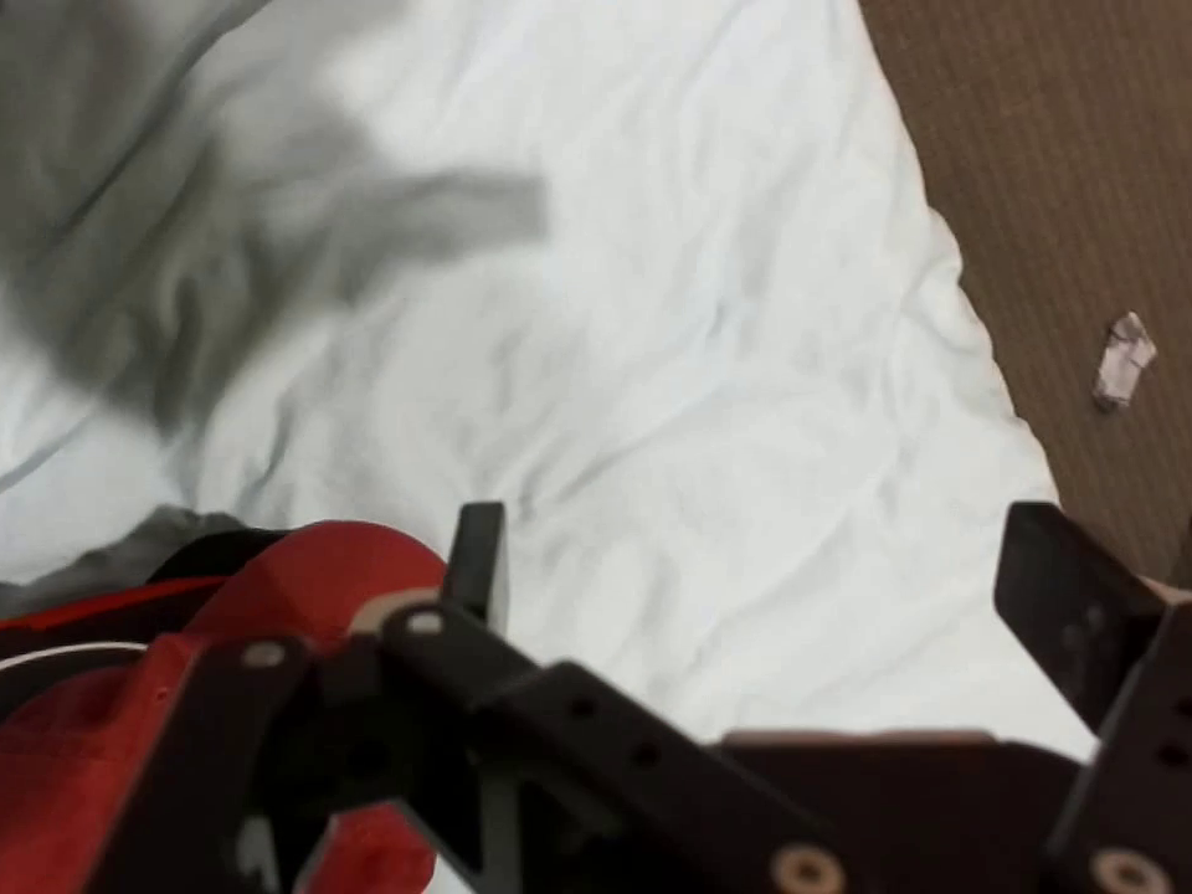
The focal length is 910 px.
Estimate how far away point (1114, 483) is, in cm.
169.7
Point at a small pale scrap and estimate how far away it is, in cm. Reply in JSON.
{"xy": [1125, 364], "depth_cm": 163.7}
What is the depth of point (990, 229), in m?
1.51
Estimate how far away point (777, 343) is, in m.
0.52
